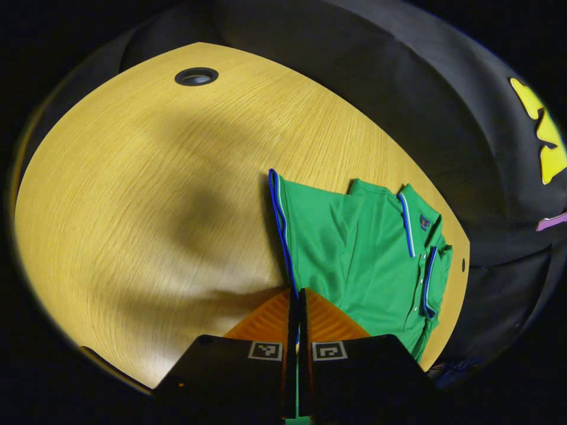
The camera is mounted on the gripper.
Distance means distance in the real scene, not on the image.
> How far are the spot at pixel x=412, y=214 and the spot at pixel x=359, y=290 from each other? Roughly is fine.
16 cm
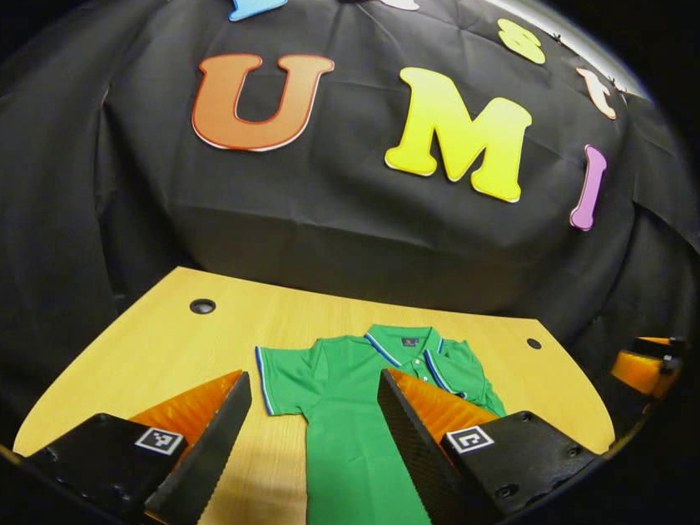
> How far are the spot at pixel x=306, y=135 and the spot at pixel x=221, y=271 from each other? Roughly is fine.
40 cm
